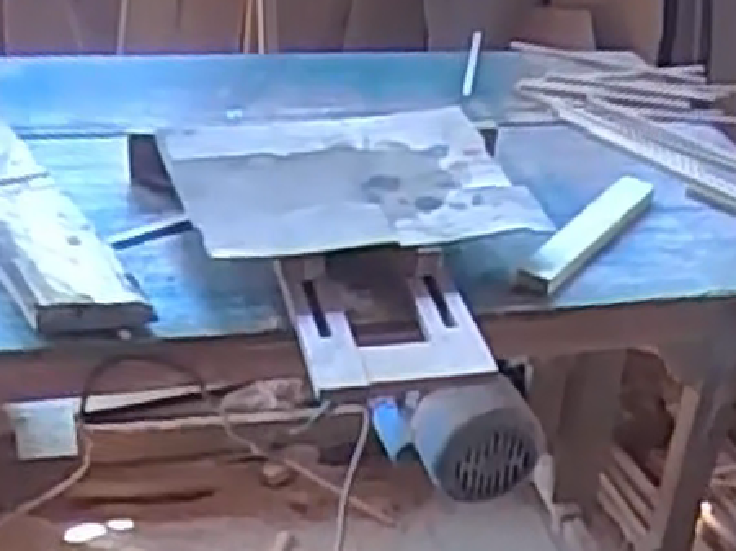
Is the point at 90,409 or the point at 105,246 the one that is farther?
the point at 90,409

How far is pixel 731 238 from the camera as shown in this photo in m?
1.536

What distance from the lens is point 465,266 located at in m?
1.433

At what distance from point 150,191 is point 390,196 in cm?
29.4

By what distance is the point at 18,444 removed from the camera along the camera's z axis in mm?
1815

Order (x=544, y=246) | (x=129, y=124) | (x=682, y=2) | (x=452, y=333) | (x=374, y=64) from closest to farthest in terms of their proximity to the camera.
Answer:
(x=452, y=333) → (x=544, y=246) → (x=129, y=124) → (x=374, y=64) → (x=682, y=2)

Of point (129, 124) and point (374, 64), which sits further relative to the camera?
point (374, 64)

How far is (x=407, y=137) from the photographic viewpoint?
157.7 centimetres

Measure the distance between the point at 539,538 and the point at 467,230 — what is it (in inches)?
33.53

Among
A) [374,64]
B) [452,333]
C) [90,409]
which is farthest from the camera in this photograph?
[90,409]

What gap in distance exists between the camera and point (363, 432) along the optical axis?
2.086 meters

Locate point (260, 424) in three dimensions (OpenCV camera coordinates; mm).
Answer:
(-180, 250, 2157)

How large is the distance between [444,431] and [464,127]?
459mm

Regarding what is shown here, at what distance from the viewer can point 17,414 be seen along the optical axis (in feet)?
5.971

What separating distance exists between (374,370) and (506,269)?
0.749 feet

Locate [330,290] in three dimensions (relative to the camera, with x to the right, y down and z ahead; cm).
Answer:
(-4.0, 1.7, 137.8)

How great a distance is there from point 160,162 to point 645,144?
0.680m

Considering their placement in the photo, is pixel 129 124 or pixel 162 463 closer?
pixel 129 124

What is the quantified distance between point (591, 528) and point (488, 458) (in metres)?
0.375

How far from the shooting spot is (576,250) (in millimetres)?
1450

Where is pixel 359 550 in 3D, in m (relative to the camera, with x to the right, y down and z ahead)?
(-0.014, 0.459, 2.128)

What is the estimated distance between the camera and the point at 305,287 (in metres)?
1.392

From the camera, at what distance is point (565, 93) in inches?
72.45
